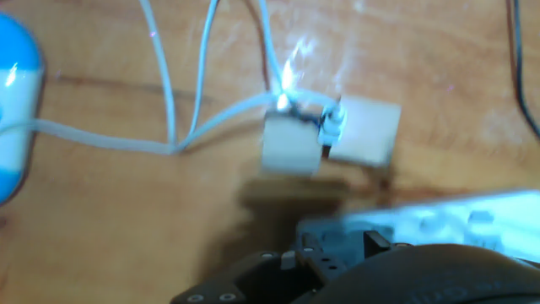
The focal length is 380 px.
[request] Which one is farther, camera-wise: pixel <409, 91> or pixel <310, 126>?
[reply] Pixel <409, 91> lies farther out.
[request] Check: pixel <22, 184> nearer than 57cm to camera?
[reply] Yes.
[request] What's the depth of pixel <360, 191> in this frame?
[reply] It's roughly 36.1cm from the lens.
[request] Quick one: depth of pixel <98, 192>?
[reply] About 35.9cm.
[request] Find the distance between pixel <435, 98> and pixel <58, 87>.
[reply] It's about 35.2cm.
